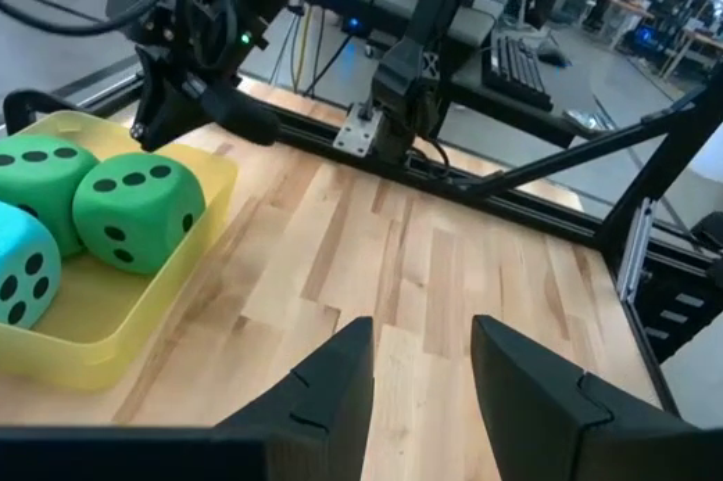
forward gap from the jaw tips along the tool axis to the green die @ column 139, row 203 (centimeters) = 24
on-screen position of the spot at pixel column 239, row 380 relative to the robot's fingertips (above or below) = below
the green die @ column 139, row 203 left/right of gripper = left
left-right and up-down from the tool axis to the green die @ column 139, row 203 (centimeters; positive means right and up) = (-20, -3)
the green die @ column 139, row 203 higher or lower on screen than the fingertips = higher
